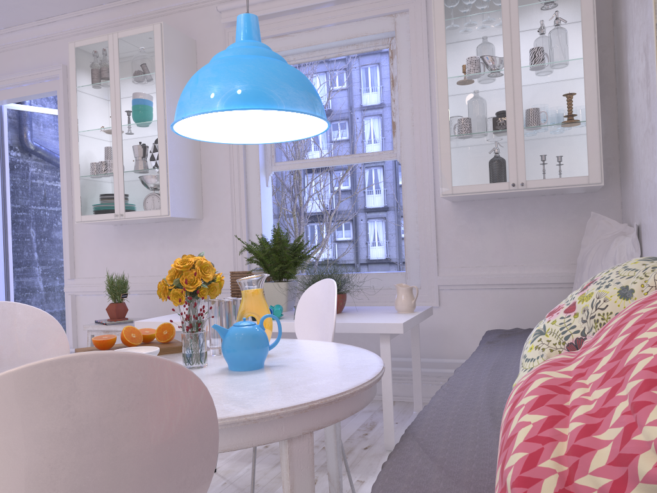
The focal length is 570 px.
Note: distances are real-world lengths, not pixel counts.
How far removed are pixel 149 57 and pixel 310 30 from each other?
1.10m

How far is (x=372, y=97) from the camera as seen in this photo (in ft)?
12.6

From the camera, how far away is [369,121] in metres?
3.86

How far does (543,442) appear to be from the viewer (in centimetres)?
85

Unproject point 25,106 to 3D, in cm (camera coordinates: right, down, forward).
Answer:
(-284, -132, 535)

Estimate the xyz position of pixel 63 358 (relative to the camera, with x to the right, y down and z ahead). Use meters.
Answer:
(-0.34, 0.14, 0.72)

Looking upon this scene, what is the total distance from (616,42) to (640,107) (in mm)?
841

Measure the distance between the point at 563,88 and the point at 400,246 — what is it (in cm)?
422

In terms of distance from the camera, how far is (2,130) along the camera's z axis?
521 centimetres

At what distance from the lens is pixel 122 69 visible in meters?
3.92

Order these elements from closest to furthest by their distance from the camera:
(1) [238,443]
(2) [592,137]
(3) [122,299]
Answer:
(1) [238,443]
(2) [592,137]
(3) [122,299]

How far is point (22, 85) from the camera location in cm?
484

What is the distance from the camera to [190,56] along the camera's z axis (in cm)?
411

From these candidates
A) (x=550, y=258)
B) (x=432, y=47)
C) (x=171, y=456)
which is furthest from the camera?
(x=432, y=47)

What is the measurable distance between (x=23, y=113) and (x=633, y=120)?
5.07 meters

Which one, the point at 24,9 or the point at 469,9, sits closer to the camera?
the point at 469,9

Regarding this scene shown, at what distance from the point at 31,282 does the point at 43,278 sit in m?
0.11

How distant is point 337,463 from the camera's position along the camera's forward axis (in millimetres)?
1994

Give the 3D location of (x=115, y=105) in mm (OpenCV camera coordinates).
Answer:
(-1480, -977, 3948)

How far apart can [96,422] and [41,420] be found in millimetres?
66

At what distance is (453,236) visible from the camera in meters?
3.52

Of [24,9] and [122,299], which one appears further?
[24,9]

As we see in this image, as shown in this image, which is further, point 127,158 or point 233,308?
point 127,158
